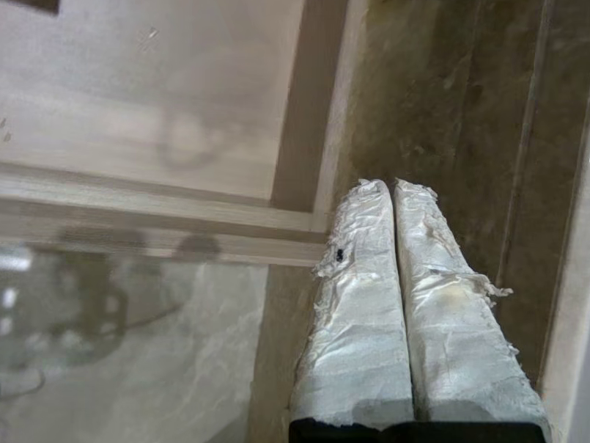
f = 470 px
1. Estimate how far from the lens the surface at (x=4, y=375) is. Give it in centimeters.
73.3 cm
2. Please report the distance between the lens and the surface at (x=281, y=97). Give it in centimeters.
57.8 cm
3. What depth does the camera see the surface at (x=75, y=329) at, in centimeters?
76.3 cm
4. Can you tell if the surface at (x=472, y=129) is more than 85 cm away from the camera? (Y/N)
N
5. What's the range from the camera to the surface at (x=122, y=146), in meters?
0.522 m
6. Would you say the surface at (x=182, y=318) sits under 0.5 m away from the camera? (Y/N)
N
